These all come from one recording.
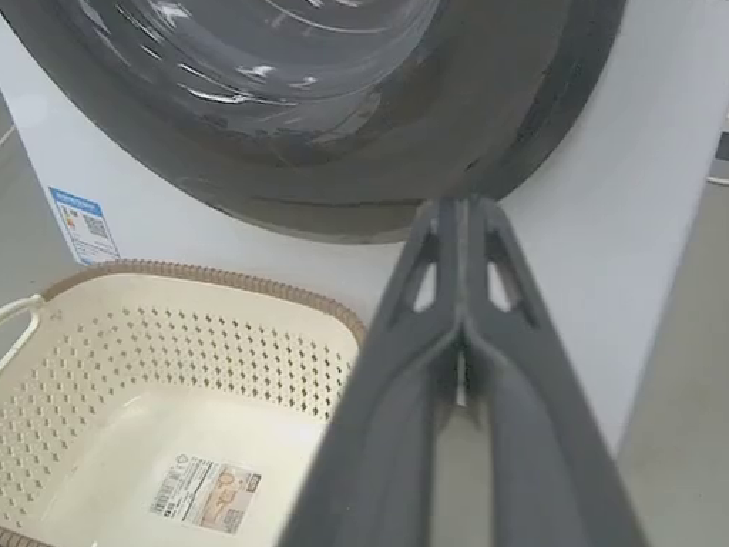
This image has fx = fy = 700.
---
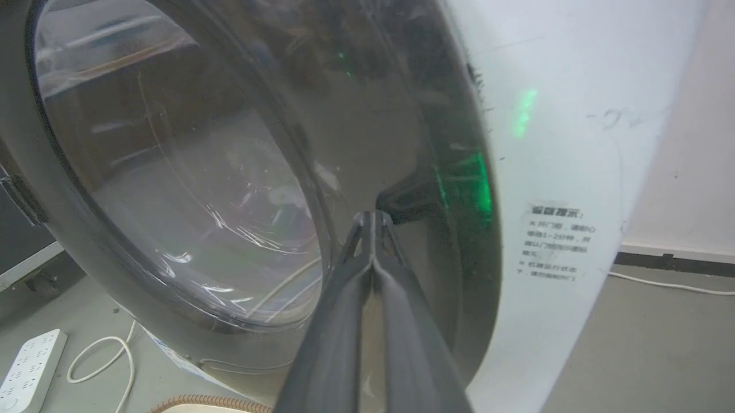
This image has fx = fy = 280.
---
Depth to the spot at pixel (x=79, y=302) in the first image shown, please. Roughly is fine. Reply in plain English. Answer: Looks like 0.65 metres.
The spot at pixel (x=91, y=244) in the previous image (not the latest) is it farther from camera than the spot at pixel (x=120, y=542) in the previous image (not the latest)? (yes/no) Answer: yes
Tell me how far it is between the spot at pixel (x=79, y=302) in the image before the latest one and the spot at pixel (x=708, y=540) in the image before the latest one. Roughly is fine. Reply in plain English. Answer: Roughly 0.58 metres.
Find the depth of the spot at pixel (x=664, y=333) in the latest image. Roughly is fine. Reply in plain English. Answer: Estimated at 0.54 metres.
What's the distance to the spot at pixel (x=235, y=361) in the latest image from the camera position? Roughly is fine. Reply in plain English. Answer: Roughly 0.29 metres from the viewpoint.
